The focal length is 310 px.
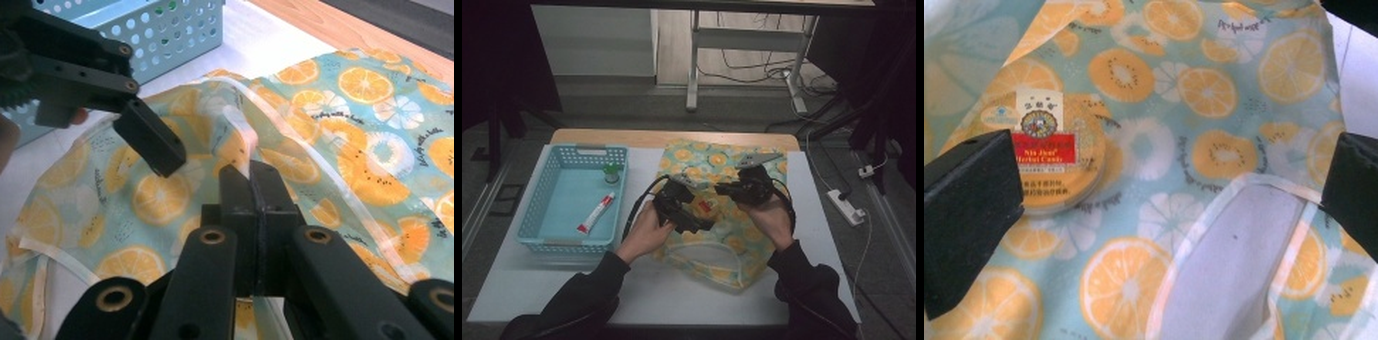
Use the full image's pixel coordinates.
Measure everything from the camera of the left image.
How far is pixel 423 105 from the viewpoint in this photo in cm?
28.1

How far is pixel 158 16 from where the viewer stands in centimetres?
28.7

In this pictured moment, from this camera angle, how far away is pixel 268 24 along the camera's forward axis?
38.7 centimetres

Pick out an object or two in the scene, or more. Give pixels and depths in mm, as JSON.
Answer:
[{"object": "orange-slice-print fabric bag", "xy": [372, 142], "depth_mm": 263}]

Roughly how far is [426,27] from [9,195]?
1.707m

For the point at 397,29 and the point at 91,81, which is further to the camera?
the point at 397,29

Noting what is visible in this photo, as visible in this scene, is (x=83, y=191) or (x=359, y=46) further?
(x=359, y=46)

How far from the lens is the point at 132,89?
0.494 feet

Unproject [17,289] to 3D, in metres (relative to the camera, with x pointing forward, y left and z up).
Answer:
(0.208, 0.146, -0.084)

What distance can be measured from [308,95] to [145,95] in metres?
0.167

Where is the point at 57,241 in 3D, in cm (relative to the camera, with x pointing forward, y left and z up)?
(21.8, 12.3, -5.2)

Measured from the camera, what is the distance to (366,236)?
20.3cm

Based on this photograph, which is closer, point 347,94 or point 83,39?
point 83,39

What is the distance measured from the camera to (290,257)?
0.073 m

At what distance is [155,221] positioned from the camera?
0.761ft

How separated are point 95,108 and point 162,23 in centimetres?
18.4

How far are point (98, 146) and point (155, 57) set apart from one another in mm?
141

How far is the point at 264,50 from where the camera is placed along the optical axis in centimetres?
35.7
